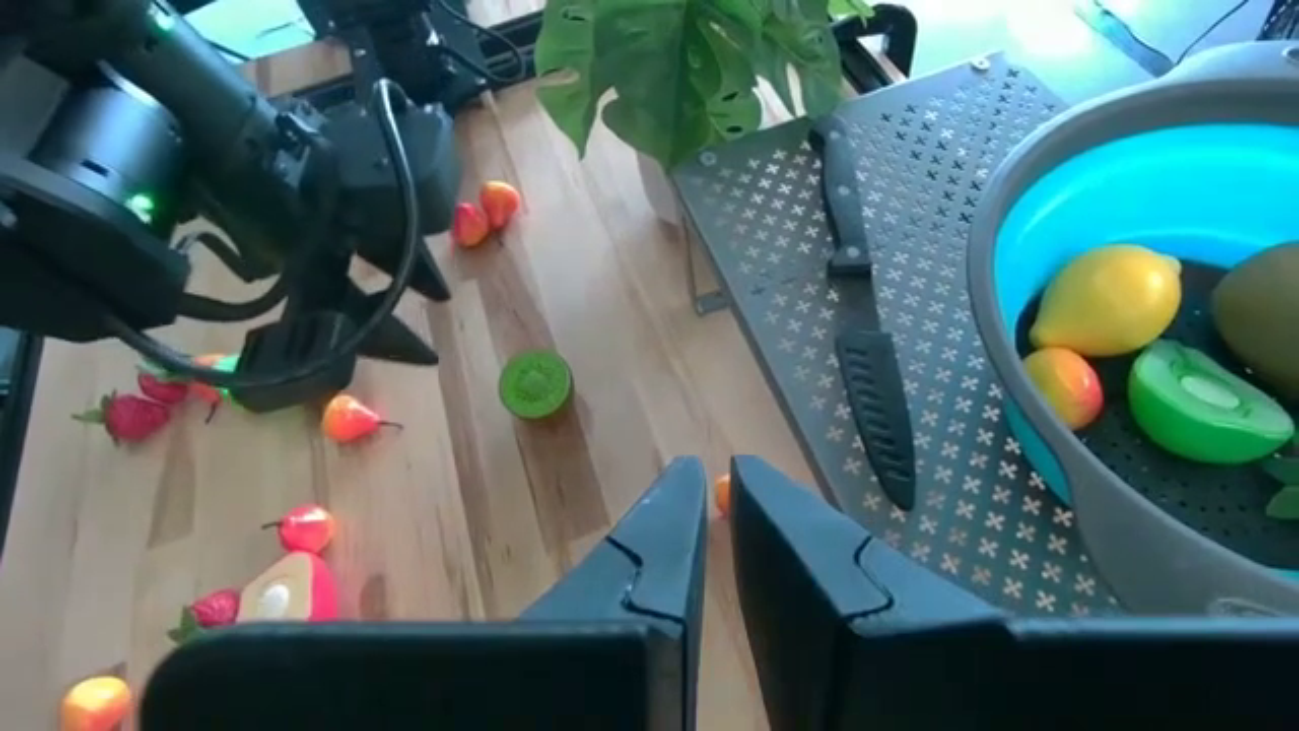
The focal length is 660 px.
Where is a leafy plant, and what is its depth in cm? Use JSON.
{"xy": [656, 63], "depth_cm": 33.3}
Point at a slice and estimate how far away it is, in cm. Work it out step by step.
Position in the image: (1202, 413)
Endpoints: (1177, 454), (1229, 374)
Size in the image = sqrt((1229 - 1177)^2 + (454 - 374)^2) = 95 px
Actual size ≈ 3.5 cm
Distance = focal length * actual size / size in the image = 660 * 3.5 / 95 = 24.3 cm
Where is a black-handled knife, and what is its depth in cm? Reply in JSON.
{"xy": [863, 344], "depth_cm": 29.0}
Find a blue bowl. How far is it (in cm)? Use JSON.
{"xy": [1161, 169], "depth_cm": 25.7}
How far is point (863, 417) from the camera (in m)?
0.27
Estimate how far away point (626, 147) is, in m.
0.58
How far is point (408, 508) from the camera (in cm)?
42.7
